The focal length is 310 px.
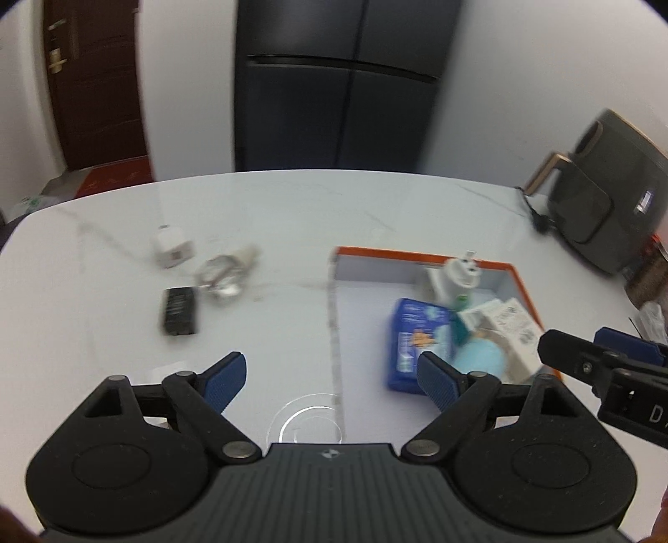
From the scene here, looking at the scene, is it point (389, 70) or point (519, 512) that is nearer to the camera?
point (519, 512)

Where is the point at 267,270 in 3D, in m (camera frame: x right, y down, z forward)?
(-0.075, -0.020, 0.351)

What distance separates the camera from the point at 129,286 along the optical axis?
306 mm

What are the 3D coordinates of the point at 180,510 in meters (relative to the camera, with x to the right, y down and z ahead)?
(-0.027, 0.039, 0.040)

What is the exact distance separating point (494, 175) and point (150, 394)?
1217 mm

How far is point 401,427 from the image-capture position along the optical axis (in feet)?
0.827

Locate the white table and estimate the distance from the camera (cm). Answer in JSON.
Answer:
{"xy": [292, 217], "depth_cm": 41.8}

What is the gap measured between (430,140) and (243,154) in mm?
863

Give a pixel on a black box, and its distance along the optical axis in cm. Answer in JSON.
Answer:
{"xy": [180, 311], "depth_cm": 27.4}

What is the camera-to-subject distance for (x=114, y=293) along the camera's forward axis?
0.971 feet

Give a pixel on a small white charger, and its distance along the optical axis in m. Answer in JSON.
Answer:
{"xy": [171, 246], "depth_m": 0.318}

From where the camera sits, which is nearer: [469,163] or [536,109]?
[536,109]

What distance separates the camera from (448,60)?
3.421 ft

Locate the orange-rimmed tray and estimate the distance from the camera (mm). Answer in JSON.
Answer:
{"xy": [416, 258], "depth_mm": 334}

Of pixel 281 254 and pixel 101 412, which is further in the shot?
pixel 281 254

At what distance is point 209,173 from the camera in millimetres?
1168

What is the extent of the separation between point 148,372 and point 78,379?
0.280ft

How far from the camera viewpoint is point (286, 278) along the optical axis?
0.346m

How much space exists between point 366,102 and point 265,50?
46.0cm

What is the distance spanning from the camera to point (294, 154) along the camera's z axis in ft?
4.052

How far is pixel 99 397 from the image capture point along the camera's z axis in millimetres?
70
